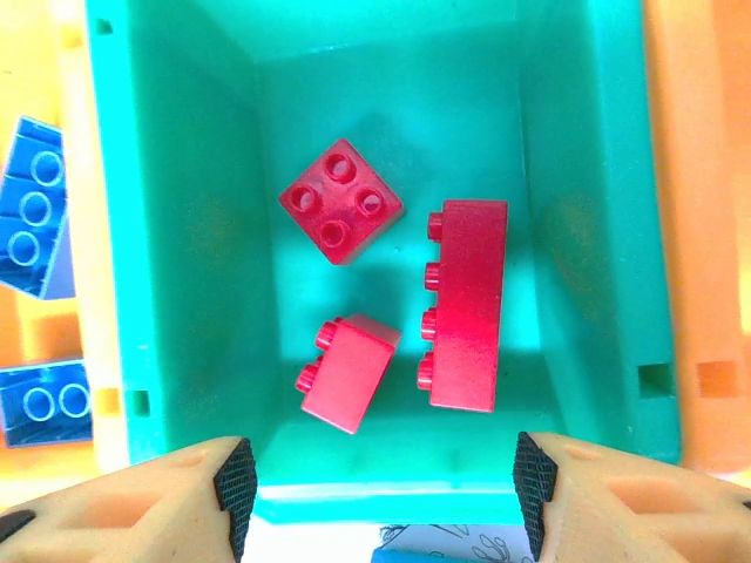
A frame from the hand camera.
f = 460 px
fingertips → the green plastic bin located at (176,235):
7.4 centimetres
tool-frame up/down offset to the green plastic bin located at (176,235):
up 3.4 centimetres
